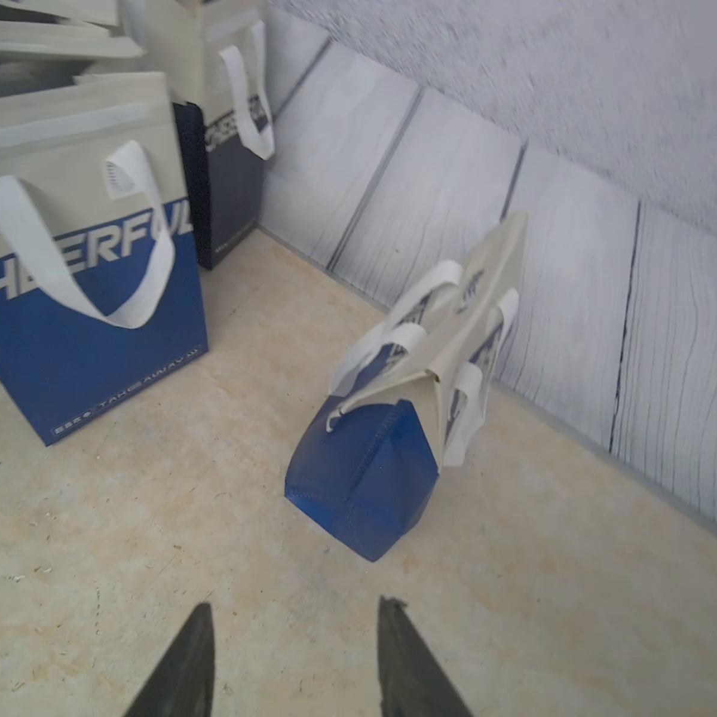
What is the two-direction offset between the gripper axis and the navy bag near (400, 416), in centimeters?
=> 6.5cm right, then 5.1cm down
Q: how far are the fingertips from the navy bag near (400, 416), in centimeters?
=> about 18.6cm
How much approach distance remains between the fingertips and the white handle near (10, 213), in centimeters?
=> about 20.7cm
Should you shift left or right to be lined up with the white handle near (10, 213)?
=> left
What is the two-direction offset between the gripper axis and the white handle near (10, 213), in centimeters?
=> 18.5cm left, then 6.3cm up
